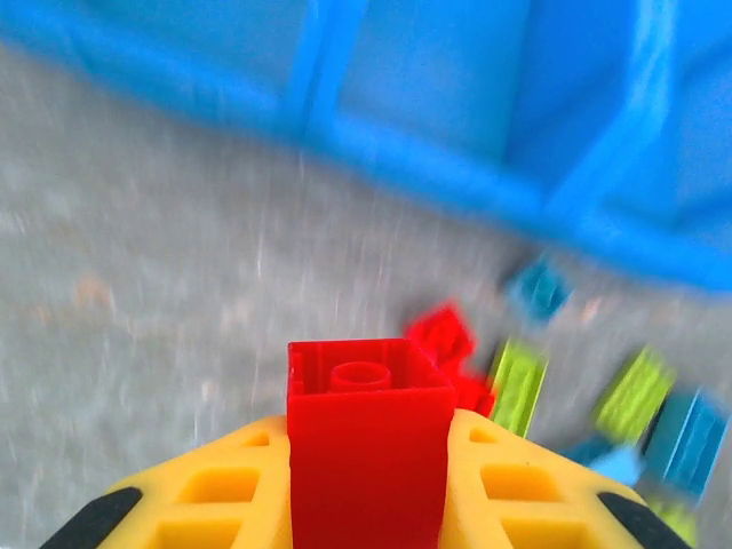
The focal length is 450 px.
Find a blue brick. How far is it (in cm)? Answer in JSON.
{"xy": [687, 437], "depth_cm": 29.2}
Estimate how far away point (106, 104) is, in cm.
25.9
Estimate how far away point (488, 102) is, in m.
0.326
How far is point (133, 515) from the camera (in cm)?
5.8
